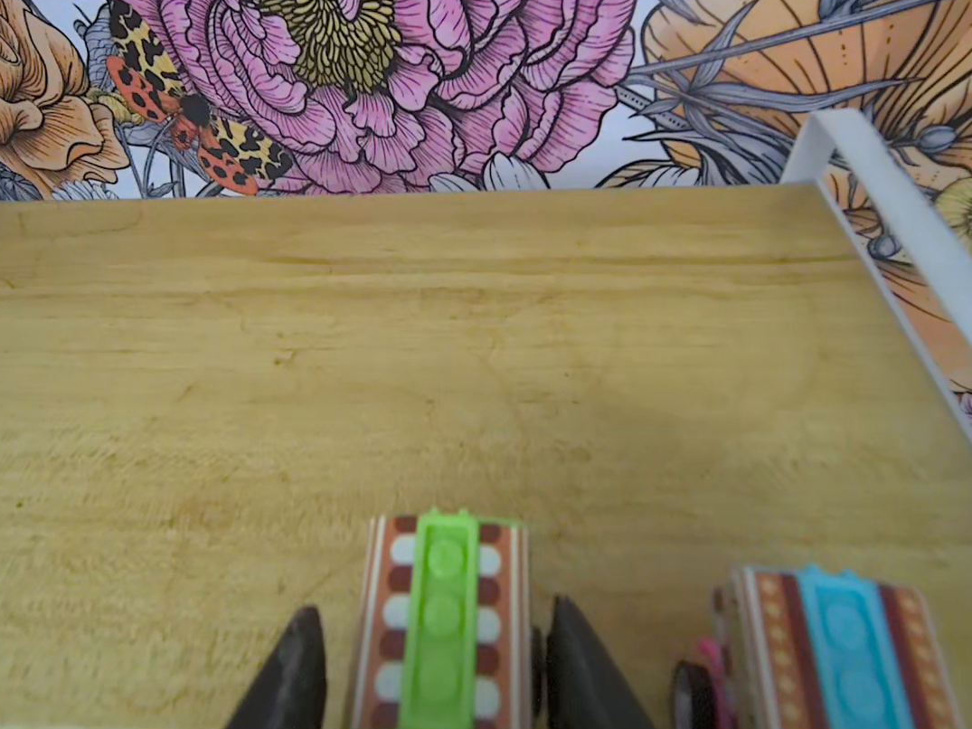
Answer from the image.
Suppose wrapping paper unrolled sideways across the frame reached the green-topped truck at 443,589 first and the blue-topped truck at 843,675 second. Which edge, left or right, did it start at?
Left.
Seen from behind a backlit sign showing this photo, does the blue-topped truck at 843,675 appear to the right or left of the green-topped truck at 443,589?
Left.
